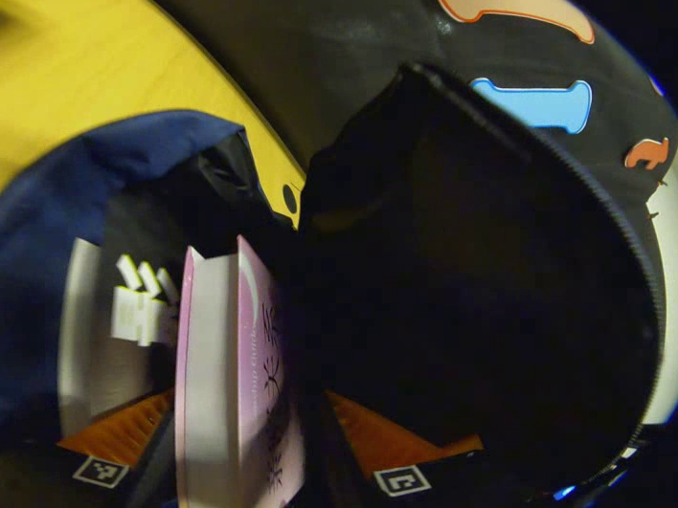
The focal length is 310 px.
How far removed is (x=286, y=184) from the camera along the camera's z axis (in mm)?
524

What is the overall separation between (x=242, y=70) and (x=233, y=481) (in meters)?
0.504

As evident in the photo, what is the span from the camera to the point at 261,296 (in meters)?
0.121

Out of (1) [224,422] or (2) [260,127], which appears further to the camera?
(2) [260,127]

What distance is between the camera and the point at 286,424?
11.4 cm

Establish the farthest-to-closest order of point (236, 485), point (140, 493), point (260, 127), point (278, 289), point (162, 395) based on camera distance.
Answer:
point (260, 127) → point (278, 289) → point (162, 395) → point (236, 485) → point (140, 493)

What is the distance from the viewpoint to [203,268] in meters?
0.107

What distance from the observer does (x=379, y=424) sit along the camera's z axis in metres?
0.100

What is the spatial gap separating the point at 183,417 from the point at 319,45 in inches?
17.74

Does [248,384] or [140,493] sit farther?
[248,384]

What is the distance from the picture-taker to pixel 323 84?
15.52 inches

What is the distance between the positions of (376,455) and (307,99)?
0.494 metres

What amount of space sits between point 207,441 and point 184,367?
0.030 meters

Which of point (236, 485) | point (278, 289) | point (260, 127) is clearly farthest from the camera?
point (260, 127)

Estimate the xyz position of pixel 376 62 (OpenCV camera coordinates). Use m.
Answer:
(0.073, -0.296, 0.346)

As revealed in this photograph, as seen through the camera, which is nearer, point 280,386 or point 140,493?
point 140,493

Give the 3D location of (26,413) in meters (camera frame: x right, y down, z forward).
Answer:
(-0.099, 0.061, 0.046)

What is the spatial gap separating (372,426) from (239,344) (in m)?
0.063

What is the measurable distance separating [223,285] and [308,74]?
41.0 centimetres

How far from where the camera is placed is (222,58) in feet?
1.117

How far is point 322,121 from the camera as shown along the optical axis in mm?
475

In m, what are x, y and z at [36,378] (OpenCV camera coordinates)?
(-0.100, 0.049, 0.057)

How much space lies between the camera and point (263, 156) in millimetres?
449
